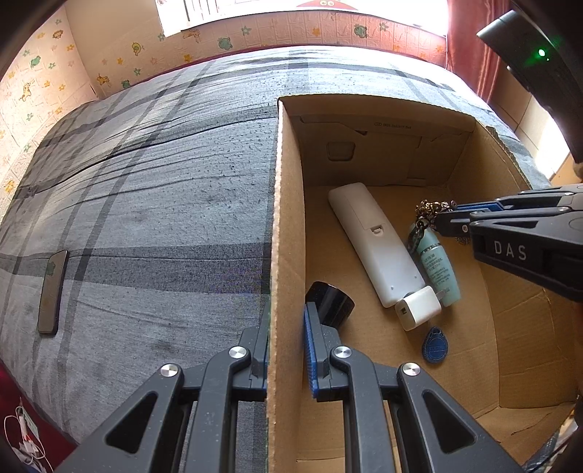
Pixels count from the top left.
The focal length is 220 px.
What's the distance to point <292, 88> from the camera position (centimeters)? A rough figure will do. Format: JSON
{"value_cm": 39}
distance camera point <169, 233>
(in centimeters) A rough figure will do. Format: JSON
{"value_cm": 24}
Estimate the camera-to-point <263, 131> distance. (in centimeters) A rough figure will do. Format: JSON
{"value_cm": 32}
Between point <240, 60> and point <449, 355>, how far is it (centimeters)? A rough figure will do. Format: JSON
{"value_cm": 86}
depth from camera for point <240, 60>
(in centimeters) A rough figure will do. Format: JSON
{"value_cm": 52}
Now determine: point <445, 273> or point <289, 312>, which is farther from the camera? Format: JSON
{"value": "point <445, 273>"}
